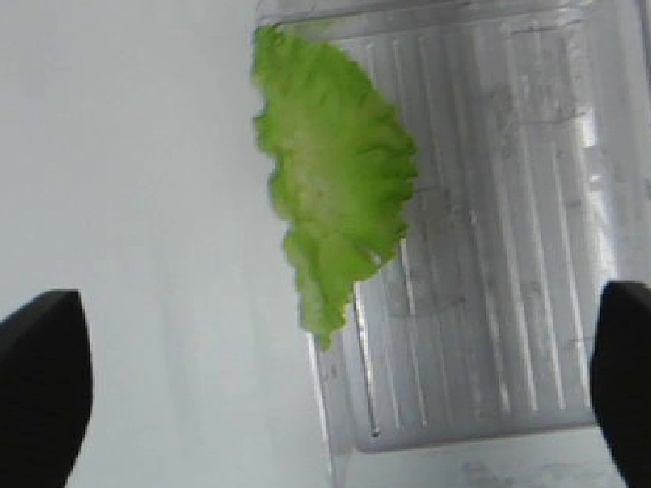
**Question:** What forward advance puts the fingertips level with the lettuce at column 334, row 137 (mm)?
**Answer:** About 181 mm

